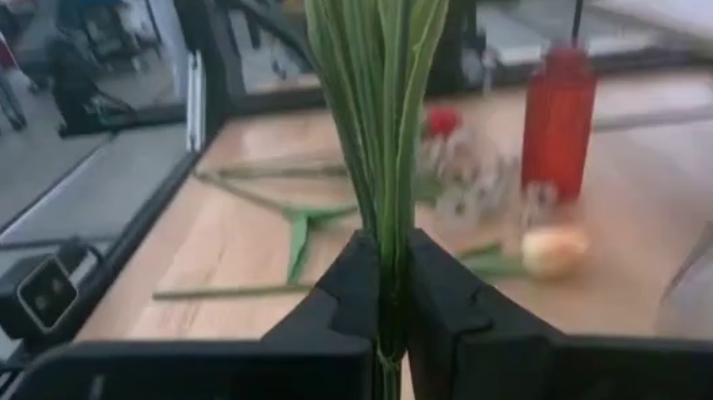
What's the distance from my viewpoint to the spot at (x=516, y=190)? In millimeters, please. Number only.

418

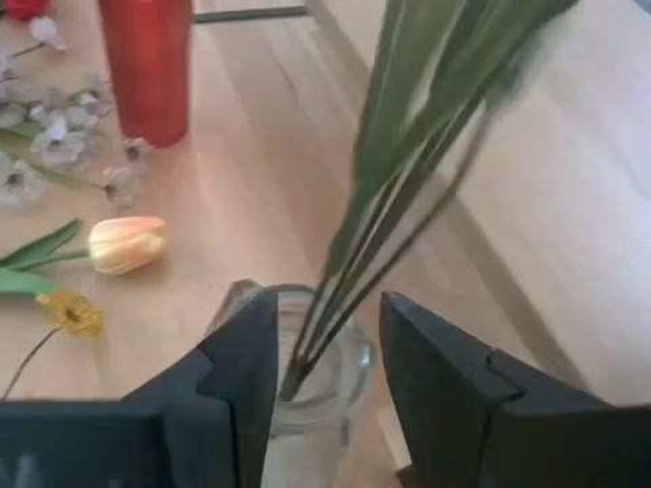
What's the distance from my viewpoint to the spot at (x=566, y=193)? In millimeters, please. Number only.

164

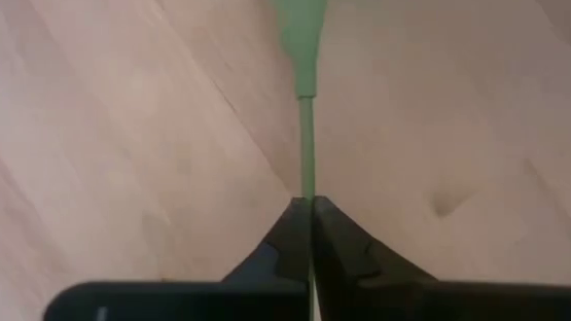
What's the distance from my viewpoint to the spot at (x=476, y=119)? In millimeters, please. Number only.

145

